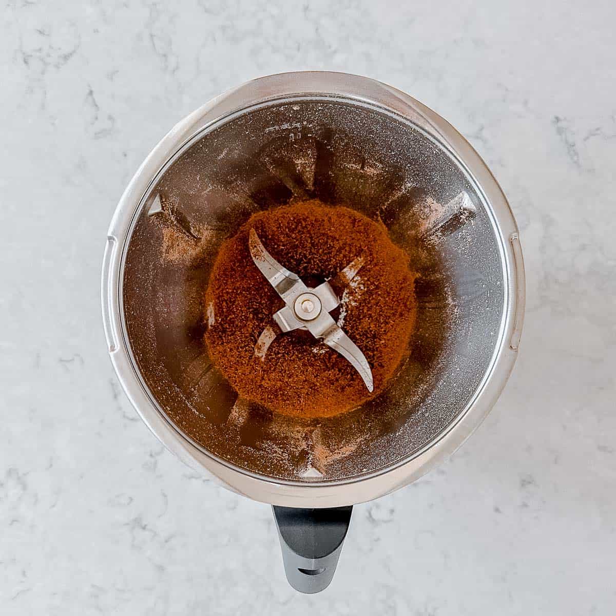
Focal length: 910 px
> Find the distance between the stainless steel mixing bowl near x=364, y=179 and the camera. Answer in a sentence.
Its depth is about 48.5 centimetres.
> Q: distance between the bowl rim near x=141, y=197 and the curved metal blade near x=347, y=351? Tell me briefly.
Somewhere around 13.9 centimetres.
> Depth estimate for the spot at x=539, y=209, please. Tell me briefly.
Somewhere near 52.9 centimetres.
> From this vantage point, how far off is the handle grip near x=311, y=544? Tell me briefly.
About 44.5 centimetres.
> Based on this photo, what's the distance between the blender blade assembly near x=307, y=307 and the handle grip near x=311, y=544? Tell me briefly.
Roughly 12.5 centimetres.
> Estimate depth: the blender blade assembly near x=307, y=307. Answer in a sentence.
It's roughly 49.4 centimetres from the lens.
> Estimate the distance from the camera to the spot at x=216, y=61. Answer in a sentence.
The depth is 52.5 centimetres.
